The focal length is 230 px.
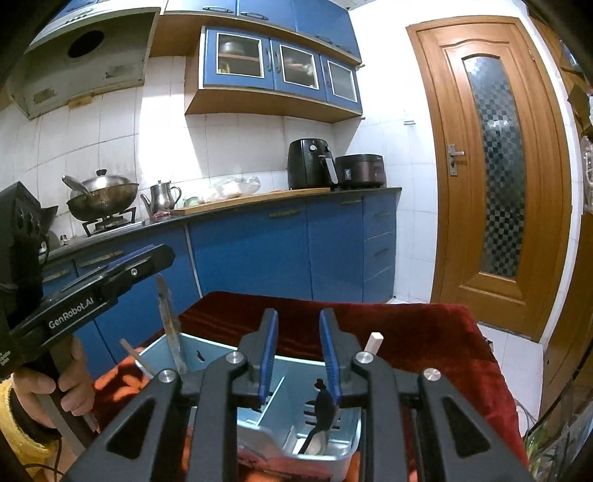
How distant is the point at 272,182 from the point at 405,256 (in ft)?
3.24

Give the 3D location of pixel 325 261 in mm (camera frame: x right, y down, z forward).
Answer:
(127, 20, 1020)

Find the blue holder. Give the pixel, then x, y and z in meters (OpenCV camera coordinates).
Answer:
[334, 451], at (0.037, 0.190, 0.161)

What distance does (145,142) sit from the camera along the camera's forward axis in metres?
0.83

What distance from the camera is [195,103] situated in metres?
0.82

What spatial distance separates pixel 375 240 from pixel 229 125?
1063 millimetres

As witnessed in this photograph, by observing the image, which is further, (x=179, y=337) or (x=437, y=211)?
(x=437, y=211)

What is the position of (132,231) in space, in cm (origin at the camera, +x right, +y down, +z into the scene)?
(-44.8, -7.2, 49.9)

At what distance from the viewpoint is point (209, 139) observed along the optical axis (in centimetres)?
104.1

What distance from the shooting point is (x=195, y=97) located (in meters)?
0.76

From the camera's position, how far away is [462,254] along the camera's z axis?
3.534 feet

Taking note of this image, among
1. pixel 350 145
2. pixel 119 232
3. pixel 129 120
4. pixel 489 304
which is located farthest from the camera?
pixel 350 145

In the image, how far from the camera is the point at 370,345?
129 mm

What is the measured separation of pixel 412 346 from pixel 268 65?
124.9 centimetres

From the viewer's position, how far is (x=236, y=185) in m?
0.91

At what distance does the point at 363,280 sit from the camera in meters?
1.25

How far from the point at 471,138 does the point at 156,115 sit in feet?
5.47

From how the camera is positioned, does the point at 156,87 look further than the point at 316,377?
Yes
